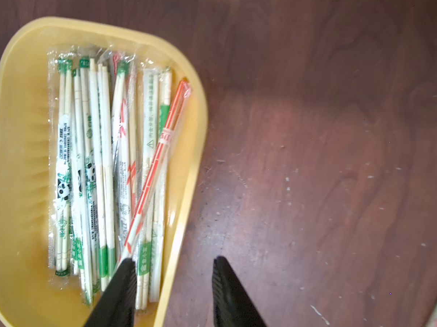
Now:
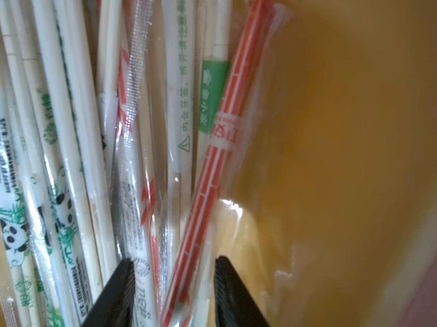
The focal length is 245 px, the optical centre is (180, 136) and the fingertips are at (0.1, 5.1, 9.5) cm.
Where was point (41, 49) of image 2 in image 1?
[90, 97]
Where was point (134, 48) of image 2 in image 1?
[129, 98]
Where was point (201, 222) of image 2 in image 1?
[150, 177]
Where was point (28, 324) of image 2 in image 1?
[60, 252]
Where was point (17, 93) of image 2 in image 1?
[77, 115]
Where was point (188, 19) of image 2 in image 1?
[154, 86]
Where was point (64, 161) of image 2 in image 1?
[93, 147]
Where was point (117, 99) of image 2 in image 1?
[120, 120]
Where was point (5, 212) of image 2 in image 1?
[61, 175]
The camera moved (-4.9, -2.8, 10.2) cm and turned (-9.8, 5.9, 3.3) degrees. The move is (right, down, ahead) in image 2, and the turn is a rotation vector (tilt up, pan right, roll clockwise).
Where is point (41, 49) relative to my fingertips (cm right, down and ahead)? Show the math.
Match in image 1: (90, 97)
Lens distortion: small, but non-square pixels can throw off triangulation
Depth ≈ 8.8 cm
Right of the camera ≈ -5.0 cm
Down from the camera ≈ -2.9 cm
Offset = (right, down, depth) - fingertips = (-5.0, -2.9, 8.8) - (0.1, 5.1, 9.5) = (-5.1, -8.0, -0.7) cm
Between the fingers? no
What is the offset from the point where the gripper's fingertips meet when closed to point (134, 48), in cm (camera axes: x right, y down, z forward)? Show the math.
Match in image 1: (129, 98)
Lens distortion: small
With the camera's turn undone = (129, 98) rotated by (9.8, -5.9, -3.3) degrees = (96, 56)
Disparity in x = 96 - 134 = -38 px
Pixels from centre = 96 - 180 = -84 px
Depth = (focal length × move right - pixels from centre × move ahead) / disparity = (245 × (-4.9) - (-84) × 10.2) / (-38) = (-1200.5 - (-856.8)) / (-38) = -343.7 / (-38) = 9.0 cm
Right of the camera ≈ -1.7 cm
Down from the camera ≈ -3.0 cm
Offset = (right, down, depth) - fingertips = (-1.7, -3.0, 9.0) - (0.1, 5.1, 9.5) = (-1.8, -8.1, -0.5) cm
Between the fingers? no
